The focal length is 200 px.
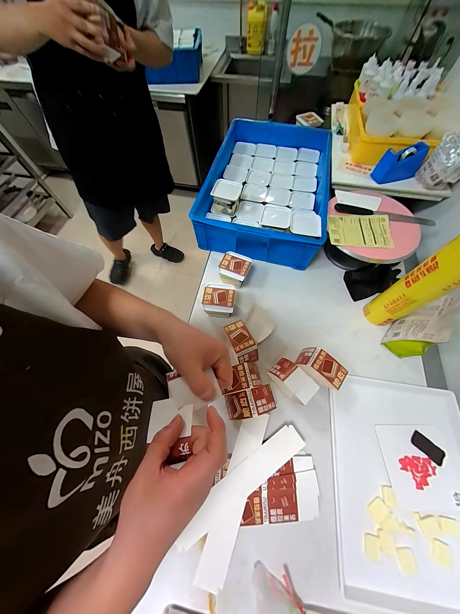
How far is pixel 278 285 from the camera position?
2.301 feet

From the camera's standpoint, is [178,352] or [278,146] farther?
[278,146]

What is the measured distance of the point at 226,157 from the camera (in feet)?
2.79

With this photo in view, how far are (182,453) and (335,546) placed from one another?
1.588 ft

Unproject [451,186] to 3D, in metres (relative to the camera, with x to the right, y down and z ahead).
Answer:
(0.742, -0.404, 0.668)

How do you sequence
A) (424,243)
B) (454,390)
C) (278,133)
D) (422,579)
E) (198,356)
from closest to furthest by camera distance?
(198,356), (422,579), (454,390), (424,243), (278,133)

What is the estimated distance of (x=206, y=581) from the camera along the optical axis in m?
0.41

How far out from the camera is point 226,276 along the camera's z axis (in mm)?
652

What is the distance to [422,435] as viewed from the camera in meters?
0.51

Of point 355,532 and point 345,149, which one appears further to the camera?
point 345,149

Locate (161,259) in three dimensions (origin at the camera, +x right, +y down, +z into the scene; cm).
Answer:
(-65.1, -44.8, 188.4)

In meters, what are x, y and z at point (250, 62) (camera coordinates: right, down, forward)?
(0.186, -2.270, 1.852)

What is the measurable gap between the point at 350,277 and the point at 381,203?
0.27 meters

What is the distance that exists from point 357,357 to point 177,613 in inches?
27.20

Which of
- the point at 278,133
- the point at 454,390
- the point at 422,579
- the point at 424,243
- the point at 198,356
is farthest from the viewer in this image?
the point at 278,133

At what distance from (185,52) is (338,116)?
45.75 inches

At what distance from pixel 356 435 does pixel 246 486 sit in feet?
0.99

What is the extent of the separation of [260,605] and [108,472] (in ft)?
1.45

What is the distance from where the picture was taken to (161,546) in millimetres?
180

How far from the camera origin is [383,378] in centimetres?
57.5

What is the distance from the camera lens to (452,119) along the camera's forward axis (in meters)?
0.66

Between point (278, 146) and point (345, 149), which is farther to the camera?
point (278, 146)

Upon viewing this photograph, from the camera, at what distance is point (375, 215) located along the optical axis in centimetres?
64.4
